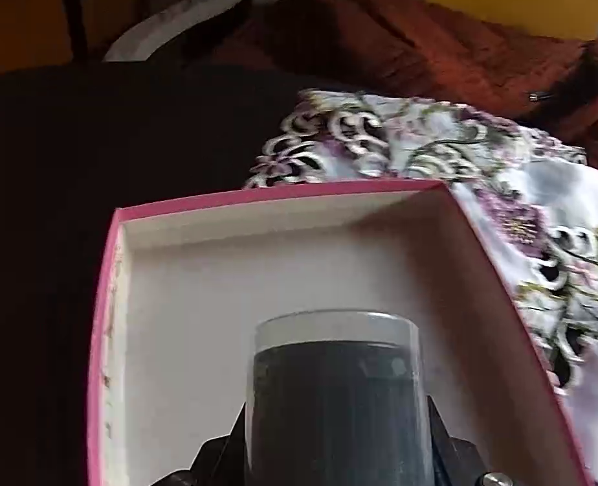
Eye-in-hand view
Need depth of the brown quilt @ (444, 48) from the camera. 54.2cm.
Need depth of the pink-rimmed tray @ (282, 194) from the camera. 21.2cm.
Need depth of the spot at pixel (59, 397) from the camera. 15.9cm.
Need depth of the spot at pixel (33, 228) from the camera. 23.3cm.
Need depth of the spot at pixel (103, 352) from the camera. 15.1cm.
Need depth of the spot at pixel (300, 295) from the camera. 19.8cm.
